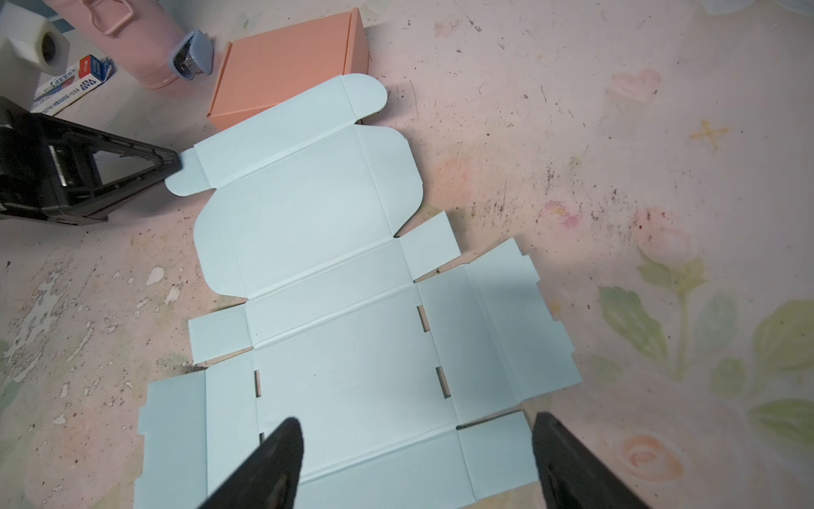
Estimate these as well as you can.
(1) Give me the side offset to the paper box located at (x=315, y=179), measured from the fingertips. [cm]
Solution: 8.7 centimetres to the left
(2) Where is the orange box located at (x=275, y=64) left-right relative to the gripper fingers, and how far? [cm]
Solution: 13.5 centimetres to the left
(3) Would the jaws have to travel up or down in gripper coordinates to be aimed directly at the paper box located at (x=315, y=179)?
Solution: up
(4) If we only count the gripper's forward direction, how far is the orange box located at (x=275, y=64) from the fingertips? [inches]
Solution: 11.1 inches
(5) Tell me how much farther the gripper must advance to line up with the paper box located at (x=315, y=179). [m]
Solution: 0.207 metres
